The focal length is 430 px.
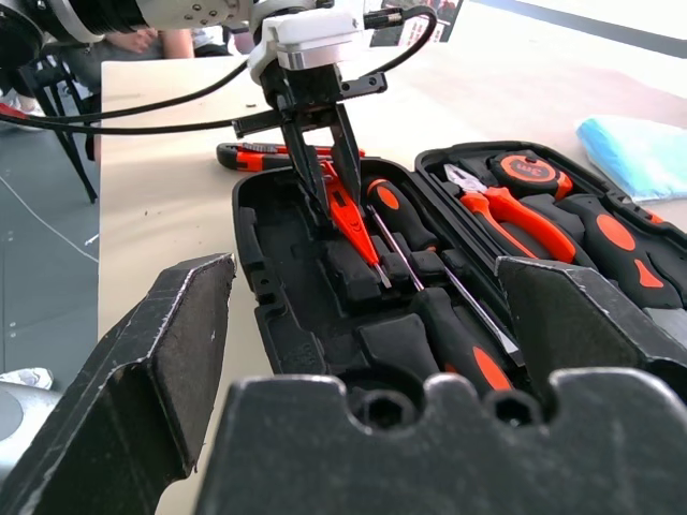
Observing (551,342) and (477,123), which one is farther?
(477,123)

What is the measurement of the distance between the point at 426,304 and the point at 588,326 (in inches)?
6.64

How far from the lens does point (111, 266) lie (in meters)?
0.279

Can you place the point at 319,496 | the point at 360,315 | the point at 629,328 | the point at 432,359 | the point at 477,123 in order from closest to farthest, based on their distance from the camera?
the point at 319,496 → the point at 629,328 → the point at 432,359 → the point at 360,315 → the point at 477,123

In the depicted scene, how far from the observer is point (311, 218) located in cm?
30.2

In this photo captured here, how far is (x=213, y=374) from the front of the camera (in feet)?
0.266

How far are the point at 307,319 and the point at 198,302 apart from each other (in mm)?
165

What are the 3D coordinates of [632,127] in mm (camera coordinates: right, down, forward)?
(317, -138, 462)

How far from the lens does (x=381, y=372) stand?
20.4cm

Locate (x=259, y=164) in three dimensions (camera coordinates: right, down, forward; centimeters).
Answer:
(-7.2, -7.9, 37.8)

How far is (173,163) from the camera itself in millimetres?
387

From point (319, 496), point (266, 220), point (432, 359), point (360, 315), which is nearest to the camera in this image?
point (319, 496)

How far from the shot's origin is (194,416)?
0.230ft

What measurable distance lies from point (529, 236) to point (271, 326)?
0.632 feet

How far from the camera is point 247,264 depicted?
0.801 ft

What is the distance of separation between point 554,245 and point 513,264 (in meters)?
0.217

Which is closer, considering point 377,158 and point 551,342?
point 551,342

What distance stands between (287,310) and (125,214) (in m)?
0.180

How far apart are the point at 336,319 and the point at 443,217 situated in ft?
0.361

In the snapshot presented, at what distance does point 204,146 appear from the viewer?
0.415 meters

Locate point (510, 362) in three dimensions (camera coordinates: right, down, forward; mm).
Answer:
(87, 56, 218)

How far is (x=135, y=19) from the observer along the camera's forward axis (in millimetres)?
287

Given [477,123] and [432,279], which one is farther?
[477,123]
